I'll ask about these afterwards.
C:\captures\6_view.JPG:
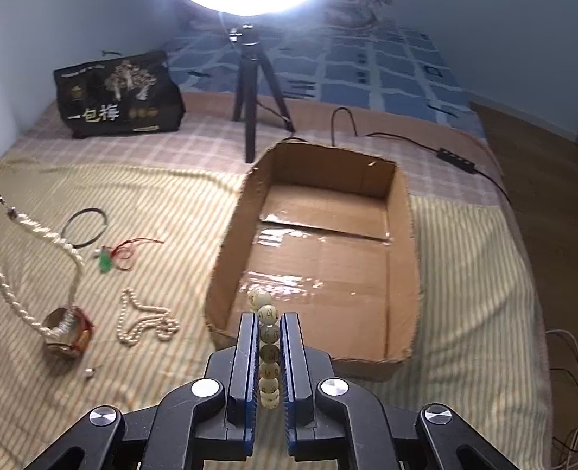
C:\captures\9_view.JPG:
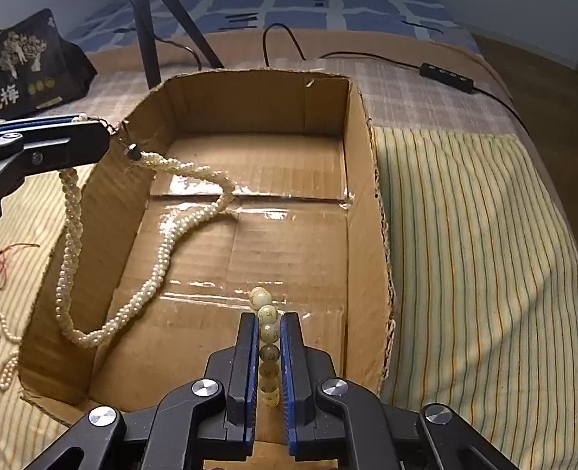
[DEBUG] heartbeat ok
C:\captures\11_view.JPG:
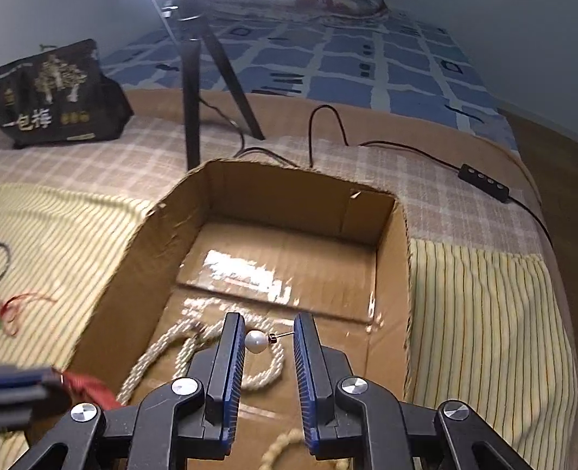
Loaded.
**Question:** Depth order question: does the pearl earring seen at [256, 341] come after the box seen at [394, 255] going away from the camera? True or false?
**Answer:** False

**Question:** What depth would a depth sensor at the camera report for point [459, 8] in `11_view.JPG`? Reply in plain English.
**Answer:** Around 41.9 inches.

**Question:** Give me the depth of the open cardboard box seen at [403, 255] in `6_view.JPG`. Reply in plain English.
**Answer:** The camera is 12.9 inches from the open cardboard box seen at [403, 255] in `6_view.JPG`.

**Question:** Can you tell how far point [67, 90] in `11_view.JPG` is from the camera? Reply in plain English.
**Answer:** 13.8 inches or so.

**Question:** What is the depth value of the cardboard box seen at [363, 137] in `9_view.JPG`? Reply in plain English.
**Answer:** Roughly 8.2 inches from the viewpoint.

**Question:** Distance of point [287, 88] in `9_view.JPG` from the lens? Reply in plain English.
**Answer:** Close to 10.0 inches.

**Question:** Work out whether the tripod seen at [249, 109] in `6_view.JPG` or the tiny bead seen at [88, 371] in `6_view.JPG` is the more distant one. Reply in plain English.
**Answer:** The tripod is further away.

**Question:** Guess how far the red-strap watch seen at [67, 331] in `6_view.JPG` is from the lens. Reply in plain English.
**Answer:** Its depth is about 11.3 inches.

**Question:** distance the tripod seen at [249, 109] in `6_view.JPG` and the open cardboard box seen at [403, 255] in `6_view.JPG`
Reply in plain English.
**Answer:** Best guess: 12.0 inches.

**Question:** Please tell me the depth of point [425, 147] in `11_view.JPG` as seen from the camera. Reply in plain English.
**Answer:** Depth: 16.1 inches.

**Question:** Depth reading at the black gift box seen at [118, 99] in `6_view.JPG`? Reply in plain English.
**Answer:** 19.4 inches.

